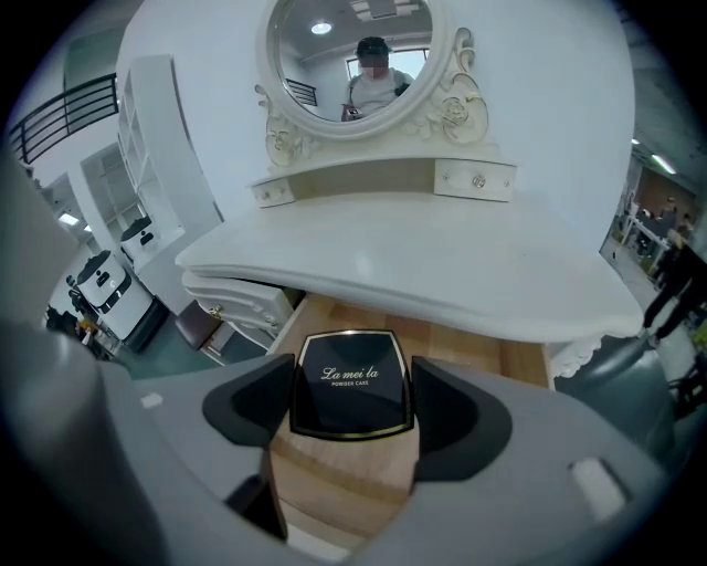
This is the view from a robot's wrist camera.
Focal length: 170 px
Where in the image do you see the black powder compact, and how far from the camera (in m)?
x=351, y=385, 0.074 metres
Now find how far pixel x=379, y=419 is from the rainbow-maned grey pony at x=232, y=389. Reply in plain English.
I'd need a view that shows the rainbow-maned grey pony, and this one doesn't.
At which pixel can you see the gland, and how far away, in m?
I don't see any gland in this image.
